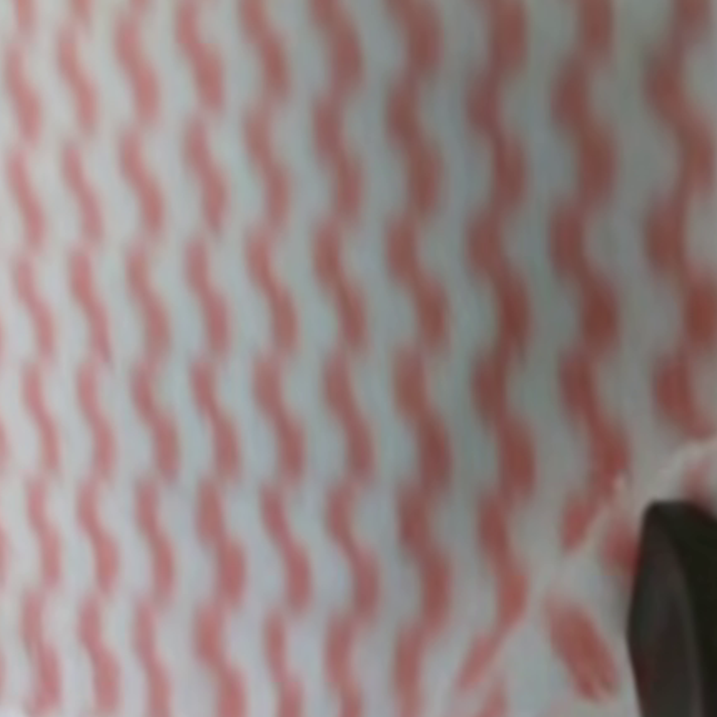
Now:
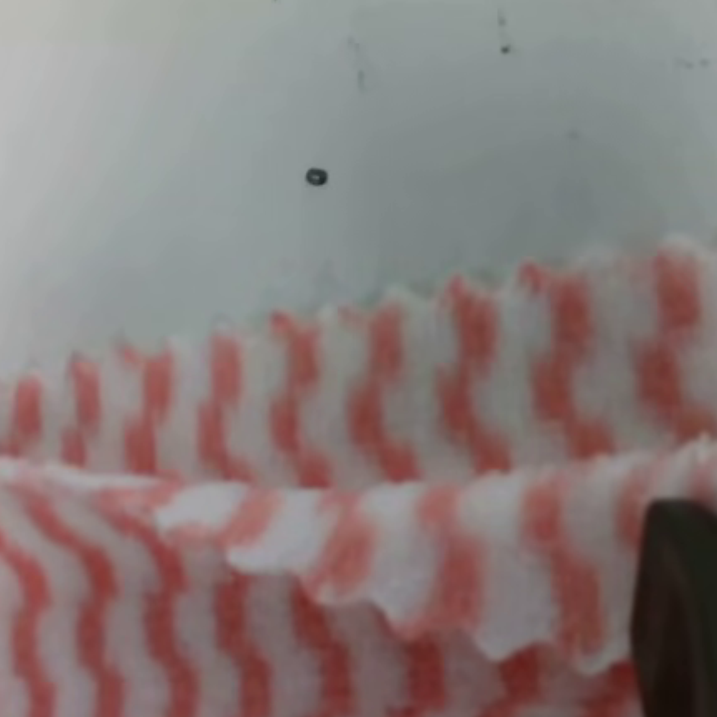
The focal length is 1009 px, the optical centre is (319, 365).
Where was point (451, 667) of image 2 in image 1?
out of view
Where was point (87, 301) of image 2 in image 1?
out of view
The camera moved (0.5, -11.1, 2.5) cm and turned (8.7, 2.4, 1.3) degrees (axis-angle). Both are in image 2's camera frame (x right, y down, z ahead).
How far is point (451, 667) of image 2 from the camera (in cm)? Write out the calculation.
Match in image 1: out of view, so can't triangulate
Estimated depth ≈ 14.1 cm
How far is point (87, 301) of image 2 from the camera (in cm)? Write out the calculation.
Match in image 1: out of view, so can't triangulate
Estimated depth ≈ 18.5 cm
